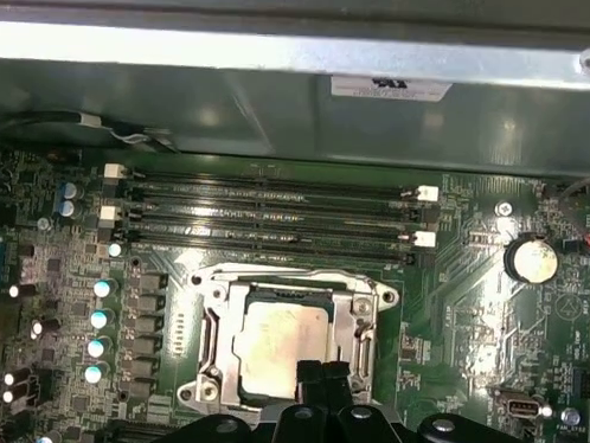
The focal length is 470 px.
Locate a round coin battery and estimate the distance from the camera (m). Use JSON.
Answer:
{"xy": [531, 258], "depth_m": 0.220}

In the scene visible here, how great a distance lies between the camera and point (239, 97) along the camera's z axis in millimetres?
148

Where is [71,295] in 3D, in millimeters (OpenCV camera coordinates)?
(-113, 37, 237)

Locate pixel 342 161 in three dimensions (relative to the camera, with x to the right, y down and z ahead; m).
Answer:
(0.023, -0.028, 0.223)

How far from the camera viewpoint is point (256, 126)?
180 millimetres

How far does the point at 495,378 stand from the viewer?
0.225m

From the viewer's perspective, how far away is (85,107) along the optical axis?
180 millimetres

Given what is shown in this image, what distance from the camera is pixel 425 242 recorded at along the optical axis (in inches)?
8.30

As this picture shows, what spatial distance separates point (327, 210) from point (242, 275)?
52 millimetres

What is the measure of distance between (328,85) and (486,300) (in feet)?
0.486

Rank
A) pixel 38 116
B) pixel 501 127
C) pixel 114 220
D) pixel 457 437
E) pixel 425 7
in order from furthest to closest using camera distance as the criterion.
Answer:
pixel 114 220 → pixel 38 116 → pixel 501 127 → pixel 457 437 → pixel 425 7

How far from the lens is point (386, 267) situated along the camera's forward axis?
0.752ft

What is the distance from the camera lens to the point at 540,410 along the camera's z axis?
0.211 m

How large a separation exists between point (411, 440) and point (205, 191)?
15.7cm

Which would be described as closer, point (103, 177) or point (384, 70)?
point (384, 70)

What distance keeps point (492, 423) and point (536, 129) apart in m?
0.145

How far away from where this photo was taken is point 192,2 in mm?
85

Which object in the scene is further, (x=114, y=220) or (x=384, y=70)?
(x=114, y=220)
